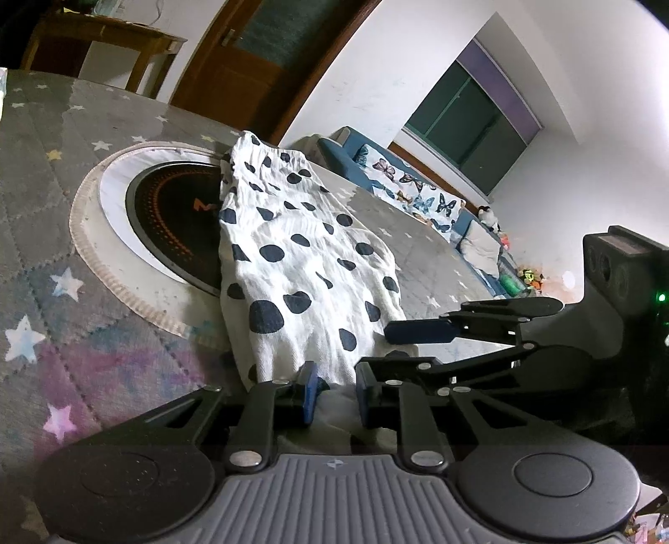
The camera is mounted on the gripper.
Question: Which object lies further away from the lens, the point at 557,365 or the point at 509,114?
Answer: Checking the point at 557,365 against the point at 509,114, the farther from the camera turns out to be the point at 509,114.

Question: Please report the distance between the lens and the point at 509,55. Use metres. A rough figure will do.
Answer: Seen from the camera, the point at 509,55 lies at a depth of 2.1 m.

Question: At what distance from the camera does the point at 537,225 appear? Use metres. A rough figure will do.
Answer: The camera's distance to the point at 537,225 comes out to 3.0 m.

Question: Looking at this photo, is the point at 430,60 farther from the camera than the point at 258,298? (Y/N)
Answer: Y.

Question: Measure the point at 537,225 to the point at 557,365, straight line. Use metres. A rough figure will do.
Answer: The point at 537,225 and the point at 557,365 sit about 3.7 m from each other.

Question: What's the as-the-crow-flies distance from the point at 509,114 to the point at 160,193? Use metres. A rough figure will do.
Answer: The actual distance between the point at 509,114 and the point at 160,193 is close to 4.1 m.

